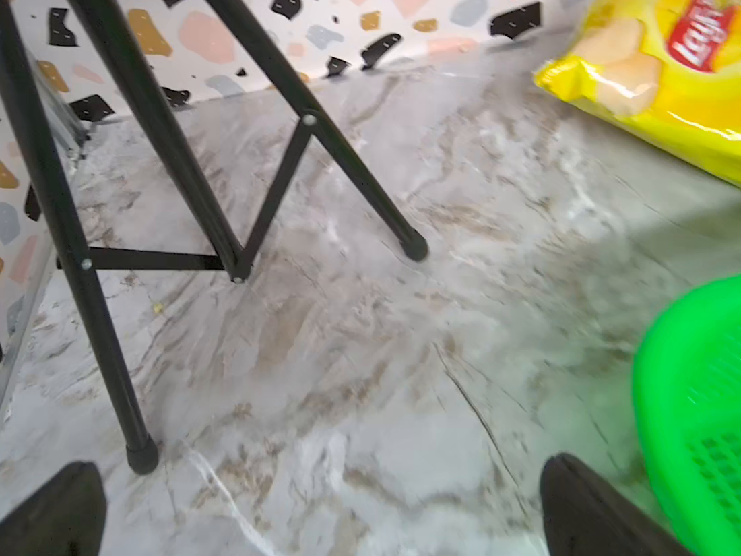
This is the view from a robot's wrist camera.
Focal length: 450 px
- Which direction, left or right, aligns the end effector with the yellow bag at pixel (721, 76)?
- Right.
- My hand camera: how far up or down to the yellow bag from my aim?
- Up 31 mm.
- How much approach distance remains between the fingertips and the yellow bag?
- ~253 mm.
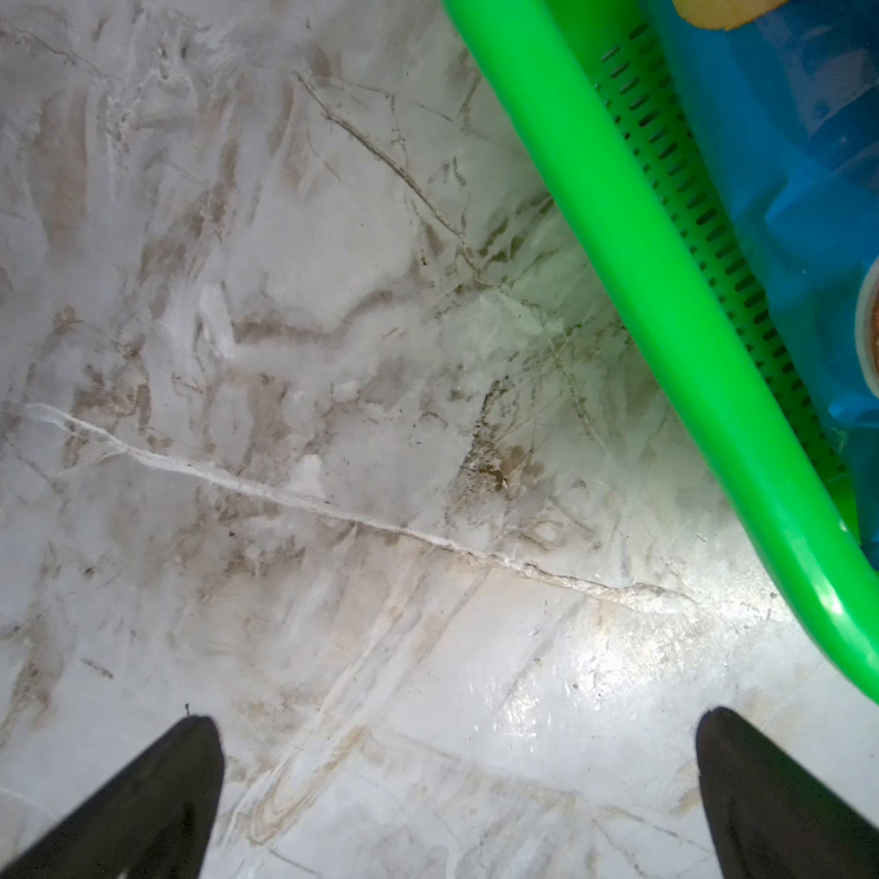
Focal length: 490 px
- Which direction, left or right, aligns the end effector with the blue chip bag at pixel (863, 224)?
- Right.
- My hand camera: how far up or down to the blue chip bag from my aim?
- Up 81 mm.
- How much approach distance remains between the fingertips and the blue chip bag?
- ~65 mm.
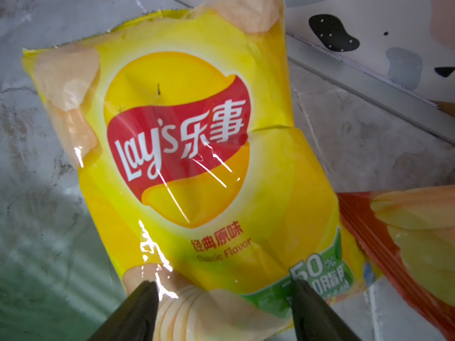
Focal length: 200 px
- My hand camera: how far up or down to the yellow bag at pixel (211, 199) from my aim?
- Up 37 mm.
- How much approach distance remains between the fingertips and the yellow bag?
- ~16 mm.
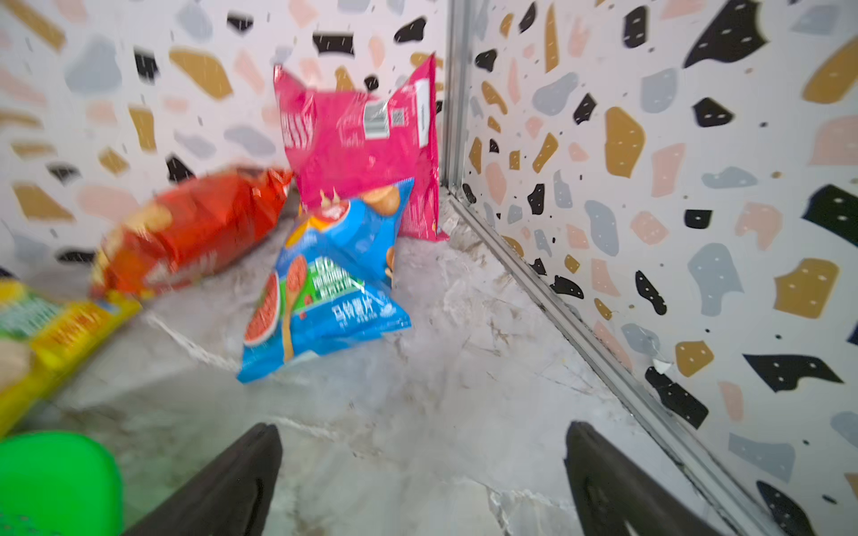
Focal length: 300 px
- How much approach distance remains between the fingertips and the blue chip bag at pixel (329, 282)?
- ~158 mm.
